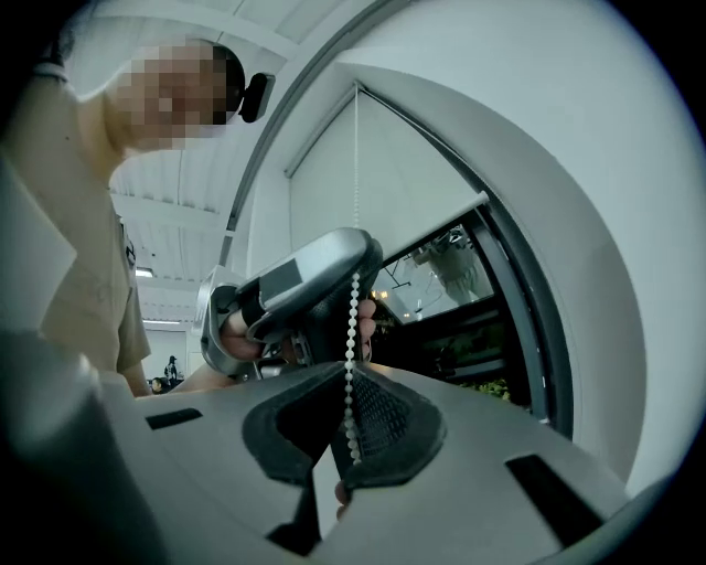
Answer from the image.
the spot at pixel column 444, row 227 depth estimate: 0.36 m.
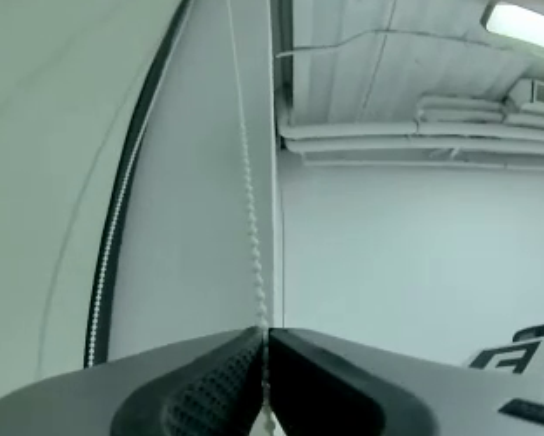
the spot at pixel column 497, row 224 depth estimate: 1.93 m.
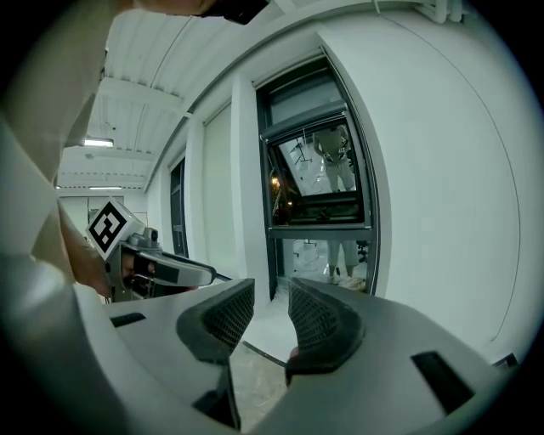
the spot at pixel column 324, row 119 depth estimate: 0.73 m.
